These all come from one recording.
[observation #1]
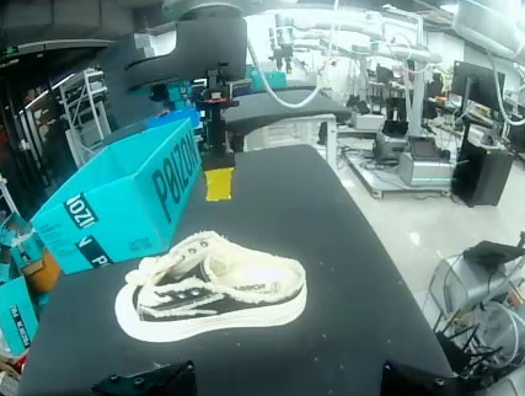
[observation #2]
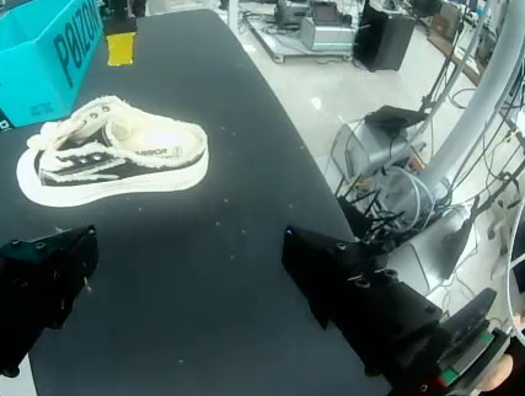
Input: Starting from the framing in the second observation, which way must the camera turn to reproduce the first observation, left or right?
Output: Left.
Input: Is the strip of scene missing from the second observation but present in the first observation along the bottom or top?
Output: Top.
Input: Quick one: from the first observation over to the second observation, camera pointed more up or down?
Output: Down.
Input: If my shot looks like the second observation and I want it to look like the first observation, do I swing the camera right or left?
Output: Left.
